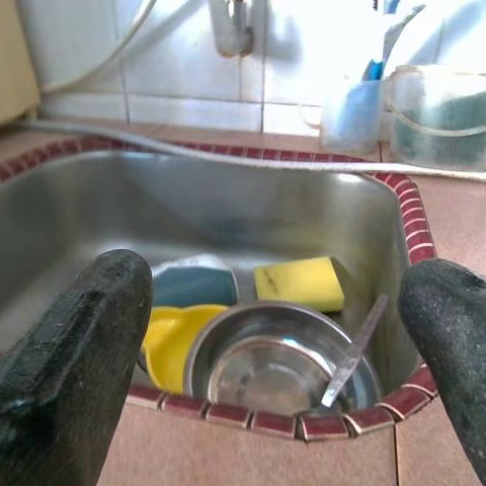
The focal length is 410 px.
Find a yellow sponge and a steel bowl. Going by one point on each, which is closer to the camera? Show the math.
Yellow sponge: at (300, 285), depth ≈ 44.6 cm
Steel bowl: at (277, 366), depth ≈ 32.8 cm
Comparison: 32.8 < 44.6
Closer: steel bowl
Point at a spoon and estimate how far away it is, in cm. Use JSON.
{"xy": [353, 349], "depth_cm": 31.7}
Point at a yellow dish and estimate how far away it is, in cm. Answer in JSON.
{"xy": [171, 339], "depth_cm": 35.8}
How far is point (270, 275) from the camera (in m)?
0.46
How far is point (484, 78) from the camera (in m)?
0.34
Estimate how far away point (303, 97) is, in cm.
48.7
